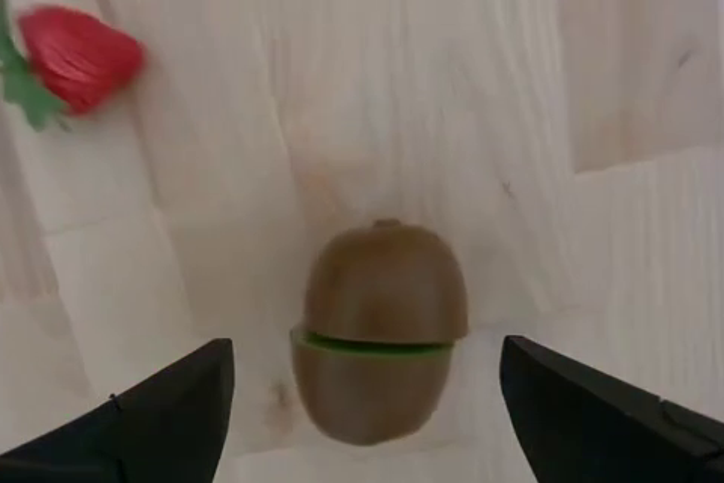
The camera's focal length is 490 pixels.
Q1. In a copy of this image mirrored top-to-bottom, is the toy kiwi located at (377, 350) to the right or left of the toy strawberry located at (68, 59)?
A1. right

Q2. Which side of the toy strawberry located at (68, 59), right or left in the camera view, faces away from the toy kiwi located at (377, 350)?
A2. left

